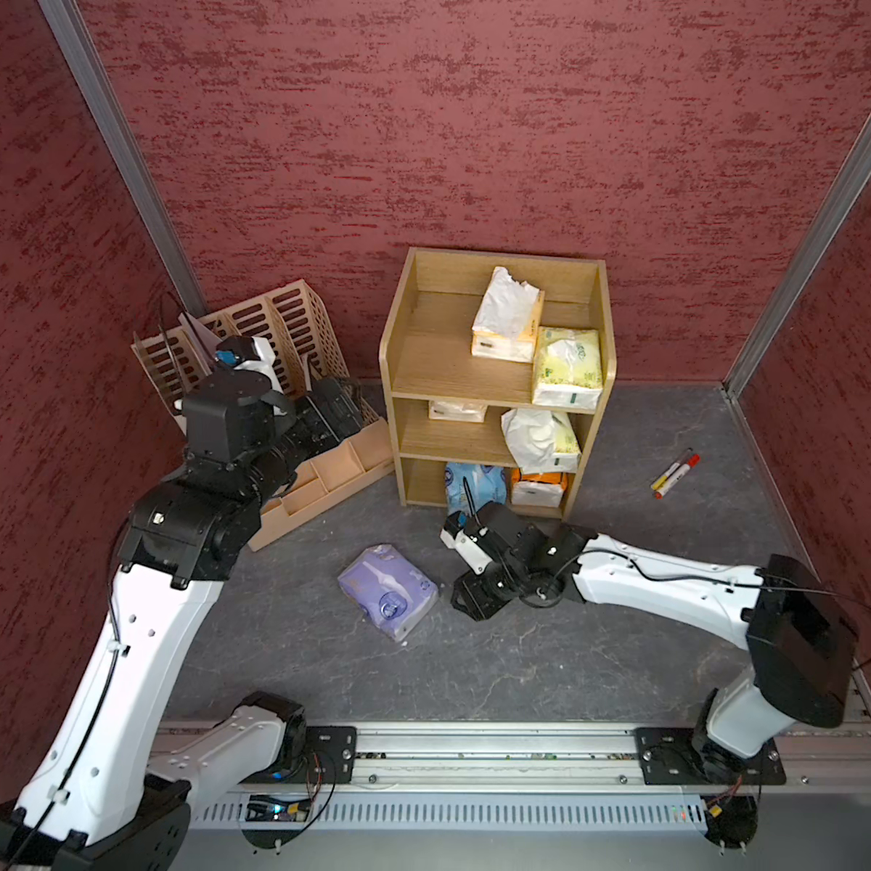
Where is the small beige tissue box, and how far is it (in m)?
(460, 411), 0.907 m
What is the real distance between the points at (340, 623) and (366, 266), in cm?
66.4
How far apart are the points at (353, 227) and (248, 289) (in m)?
0.273
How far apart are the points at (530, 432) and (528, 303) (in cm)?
20.2
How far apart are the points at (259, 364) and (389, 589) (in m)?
0.453
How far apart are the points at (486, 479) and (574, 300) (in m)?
0.361
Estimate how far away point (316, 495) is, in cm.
97.7
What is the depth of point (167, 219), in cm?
95.4
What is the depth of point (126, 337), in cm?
88.8
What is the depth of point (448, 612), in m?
0.895
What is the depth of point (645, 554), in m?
0.553
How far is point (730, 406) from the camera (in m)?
1.248
